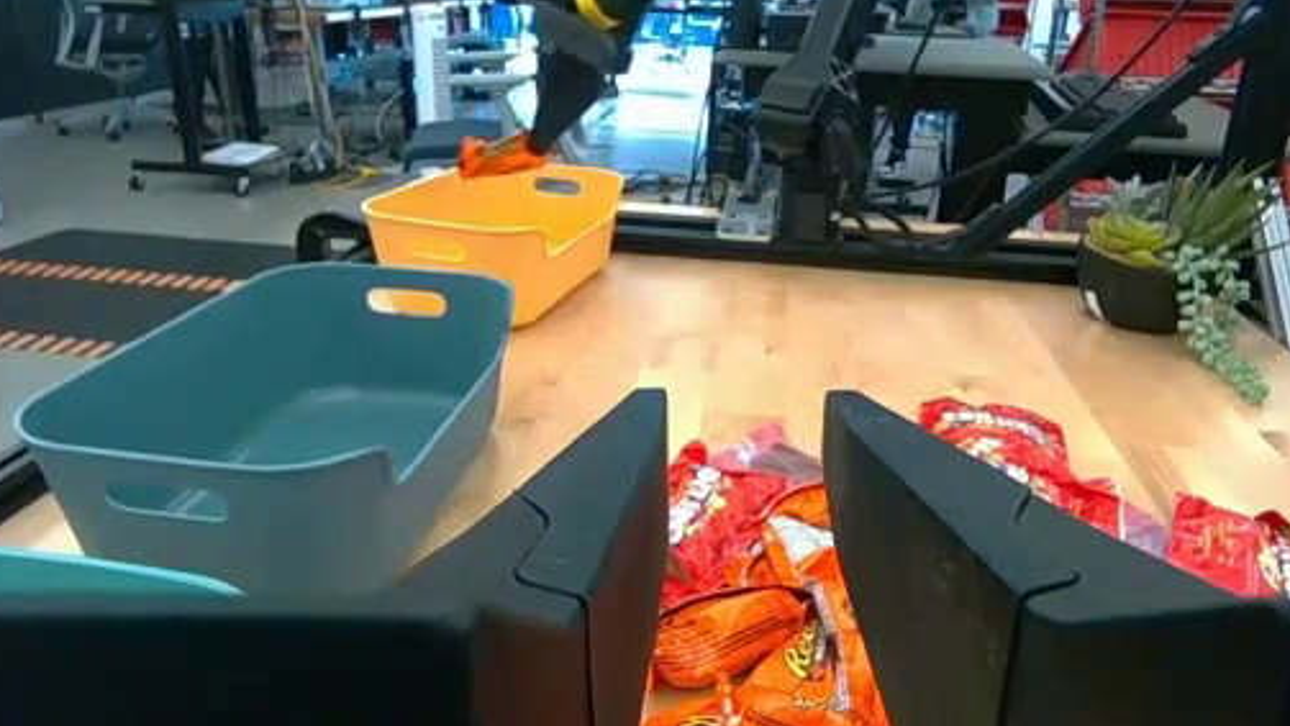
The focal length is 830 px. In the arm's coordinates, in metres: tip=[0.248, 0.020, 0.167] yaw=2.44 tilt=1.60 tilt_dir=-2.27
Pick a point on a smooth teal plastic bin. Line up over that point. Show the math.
Smooth teal plastic bin: pixel (306, 419)
Where the gripper would land: below the image
Gap right in the image ≈ -0.218 m
Gap up in the image ≈ 0.309 m
Image right, in the arm's axes = (cos(yaw), sin(yaw)) = (cos(2.44), sin(2.44)) = (-0.764, 0.645)
Image up, in the arm's axes = (-sin(yaw), cos(yaw)) = (-0.645, -0.764)
Move = gap right × image right + gap up × image up = -0.218 × (-0.764, 0.645) + 0.309 × (-0.645, -0.764) = (-0.033, -0.377) m
Target = tip + move = (0.248, 0.020) + (-0.033, -0.377) = (0.215, -0.357) m
Distance to move = √((-0.033)² + (-0.377)²) = 0.378 m
Lined up to begin with (within 0.02 m)? 0.378 ≥ 0.02, so no
